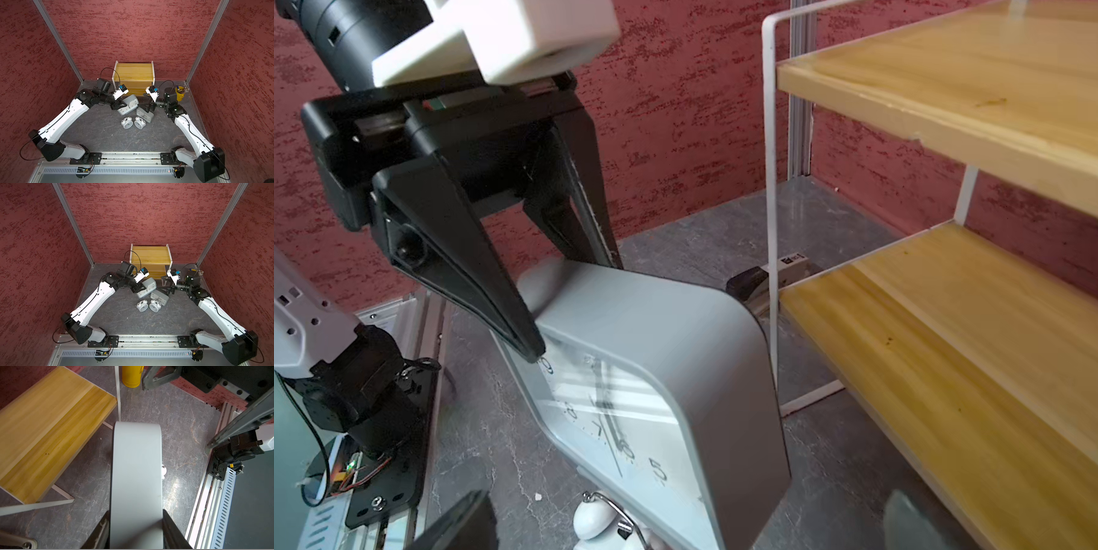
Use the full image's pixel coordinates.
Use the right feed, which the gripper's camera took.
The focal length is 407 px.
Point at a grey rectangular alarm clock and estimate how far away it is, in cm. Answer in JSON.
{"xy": [663, 380], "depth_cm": 11.3}
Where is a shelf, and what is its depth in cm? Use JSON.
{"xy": [1053, 117], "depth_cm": 14.4}
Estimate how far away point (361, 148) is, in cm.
14.0
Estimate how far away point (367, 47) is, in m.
0.155
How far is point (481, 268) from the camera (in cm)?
14.7
